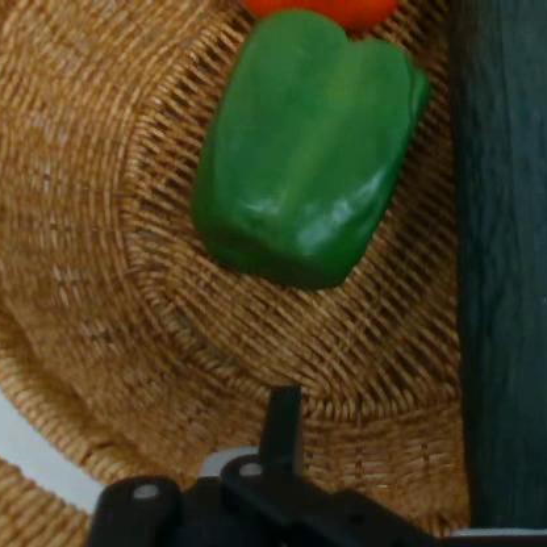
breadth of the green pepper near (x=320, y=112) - 5.8 cm
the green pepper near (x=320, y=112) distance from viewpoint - 24.0 cm
